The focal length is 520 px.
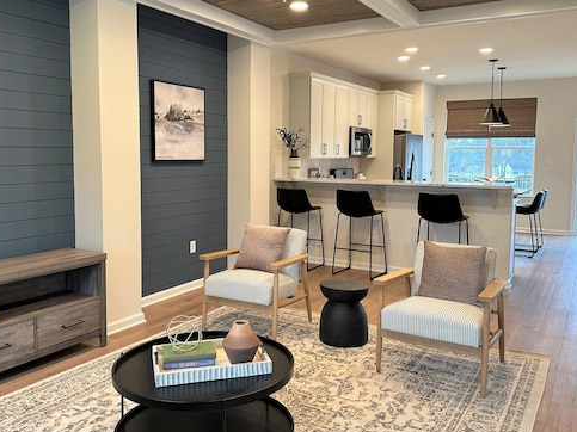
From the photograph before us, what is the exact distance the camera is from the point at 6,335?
300cm

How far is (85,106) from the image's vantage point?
371cm

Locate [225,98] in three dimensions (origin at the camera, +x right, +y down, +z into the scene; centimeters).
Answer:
(-68, -125, 546)

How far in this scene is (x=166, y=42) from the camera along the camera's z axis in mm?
4587

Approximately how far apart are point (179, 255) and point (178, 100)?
58.1 inches

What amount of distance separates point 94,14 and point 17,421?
8.67ft

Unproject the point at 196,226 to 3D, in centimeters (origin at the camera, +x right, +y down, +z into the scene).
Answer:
(-92, 10, 519)

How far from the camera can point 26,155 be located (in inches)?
138

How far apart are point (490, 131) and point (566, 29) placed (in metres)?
4.24

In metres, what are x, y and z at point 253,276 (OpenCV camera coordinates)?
(-0.26, 0.44, 3.82)

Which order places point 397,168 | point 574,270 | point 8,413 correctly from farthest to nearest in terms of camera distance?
1. point 397,168
2. point 574,270
3. point 8,413

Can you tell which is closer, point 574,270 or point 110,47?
point 110,47

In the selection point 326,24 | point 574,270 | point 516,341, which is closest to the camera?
point 516,341

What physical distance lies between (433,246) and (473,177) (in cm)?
678

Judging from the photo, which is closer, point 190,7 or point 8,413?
point 8,413

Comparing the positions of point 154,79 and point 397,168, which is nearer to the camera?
point 154,79

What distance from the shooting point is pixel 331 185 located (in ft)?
20.1

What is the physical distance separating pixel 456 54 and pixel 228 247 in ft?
12.3

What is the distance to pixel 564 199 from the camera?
349 inches

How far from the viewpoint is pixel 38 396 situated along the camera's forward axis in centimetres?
287

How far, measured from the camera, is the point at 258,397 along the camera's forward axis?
211 centimetres

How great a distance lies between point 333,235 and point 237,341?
3998mm

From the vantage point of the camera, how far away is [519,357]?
3.52m
